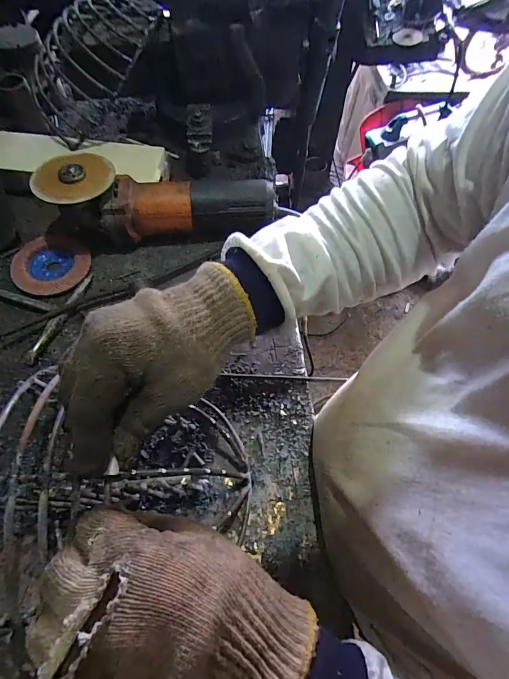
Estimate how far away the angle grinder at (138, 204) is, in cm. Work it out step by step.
Endpoints: (28, 183), (273, 220)
Real size ≈ 31.4 cm
Size in pixels = √((273 − 28)² + (220 − 183)²) = 248 px
Focal length ≈ 370 px
Distance from the camera = focal length × real size / size in pixels = 370 × 31.4 / 248 = 46.8 cm
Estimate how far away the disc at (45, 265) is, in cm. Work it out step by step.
Endpoints: (9, 266), (90, 265)
Real size ≈ 10.4 cm
Size in pixels = √((90 − 9)² + (266 − 265)²) = 81 px
Distance from the camera = focal length × real size / size in pixels = 370 × 10.4 / 81 = 47.5 cm
